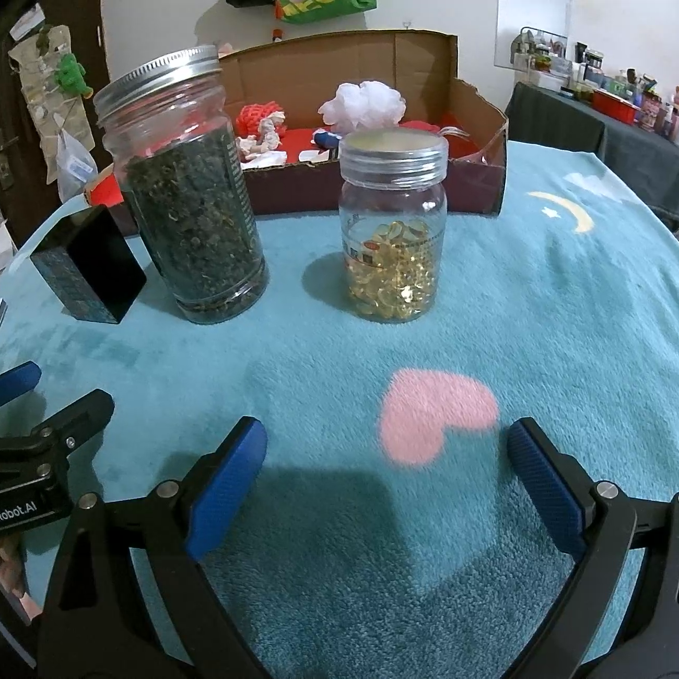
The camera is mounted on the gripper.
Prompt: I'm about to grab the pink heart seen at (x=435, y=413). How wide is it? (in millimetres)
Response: Approx. 42 mm

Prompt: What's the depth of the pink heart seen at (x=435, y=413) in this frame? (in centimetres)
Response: Approx. 11.6 cm

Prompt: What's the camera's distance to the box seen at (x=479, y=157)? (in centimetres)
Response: Approx. 16.7 cm

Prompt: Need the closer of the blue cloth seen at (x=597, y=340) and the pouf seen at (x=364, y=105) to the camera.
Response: The blue cloth

